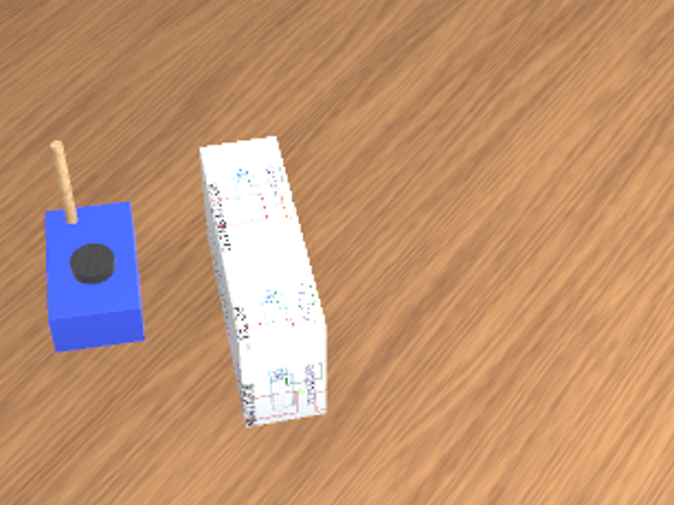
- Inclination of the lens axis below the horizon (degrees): 48
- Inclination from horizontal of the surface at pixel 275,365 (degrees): 90
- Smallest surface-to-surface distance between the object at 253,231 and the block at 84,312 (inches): 1.6
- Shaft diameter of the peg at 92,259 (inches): 0.9
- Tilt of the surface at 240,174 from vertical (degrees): 90
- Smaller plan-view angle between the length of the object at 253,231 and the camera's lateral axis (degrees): 78
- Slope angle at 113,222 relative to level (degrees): 0
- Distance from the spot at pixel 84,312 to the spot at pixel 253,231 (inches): 4.0
